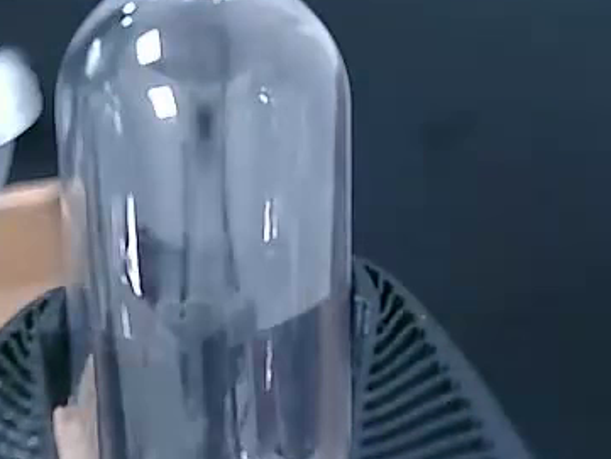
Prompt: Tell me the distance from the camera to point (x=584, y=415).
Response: 27.2 centimetres.

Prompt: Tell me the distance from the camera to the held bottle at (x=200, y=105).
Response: 12.8 centimetres.

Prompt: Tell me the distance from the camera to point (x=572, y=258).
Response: 30.3 centimetres.

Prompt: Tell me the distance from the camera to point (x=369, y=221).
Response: 30.7 centimetres.

